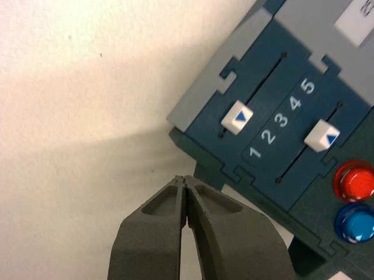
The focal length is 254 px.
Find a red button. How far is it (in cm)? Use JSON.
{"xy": [355, 181], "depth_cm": 18.1}
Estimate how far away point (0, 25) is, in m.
0.24
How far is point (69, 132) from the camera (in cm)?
25.8
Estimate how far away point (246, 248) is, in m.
0.07
